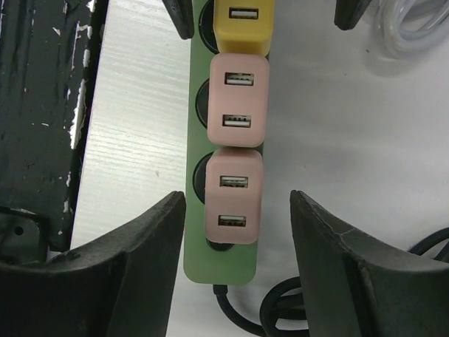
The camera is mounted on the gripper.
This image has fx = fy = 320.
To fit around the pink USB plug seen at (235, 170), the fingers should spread 2.5 centimetres.
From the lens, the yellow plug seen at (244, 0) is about 13.3 centimetres away.
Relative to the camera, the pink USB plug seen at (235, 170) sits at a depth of 14.1 centimetres.
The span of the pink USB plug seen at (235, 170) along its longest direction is 4.3 centimetres.
